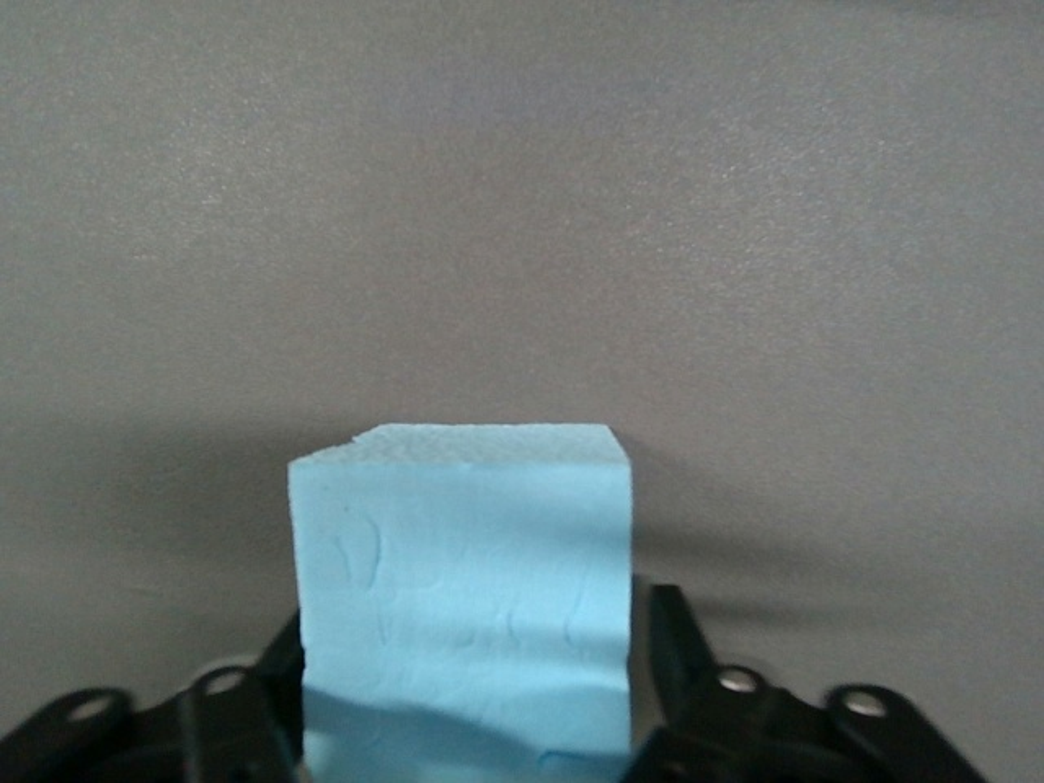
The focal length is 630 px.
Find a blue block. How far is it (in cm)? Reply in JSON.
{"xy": [462, 550], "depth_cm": 10.4}
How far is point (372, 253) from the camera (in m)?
0.163
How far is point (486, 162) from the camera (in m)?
0.161
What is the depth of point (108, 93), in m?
0.163
